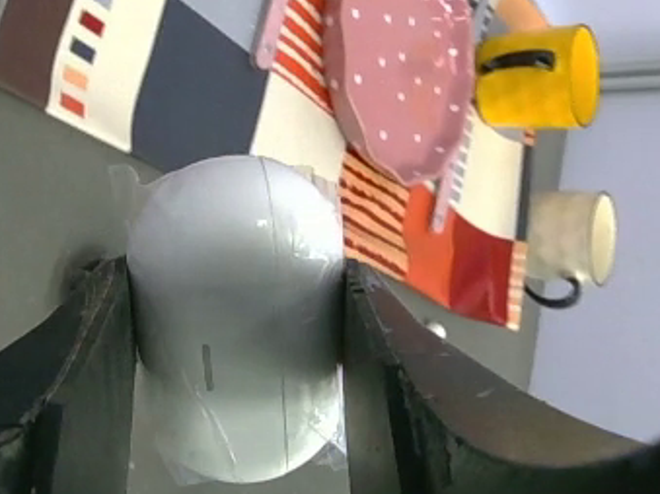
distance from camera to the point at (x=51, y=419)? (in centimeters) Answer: ~8 cm
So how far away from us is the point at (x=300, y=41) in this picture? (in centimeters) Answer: ~47 cm
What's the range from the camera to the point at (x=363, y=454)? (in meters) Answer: ~0.12 m
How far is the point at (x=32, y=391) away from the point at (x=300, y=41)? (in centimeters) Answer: ~41 cm
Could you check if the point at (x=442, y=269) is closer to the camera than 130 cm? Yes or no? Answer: yes
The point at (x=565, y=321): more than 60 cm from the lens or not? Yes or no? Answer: yes
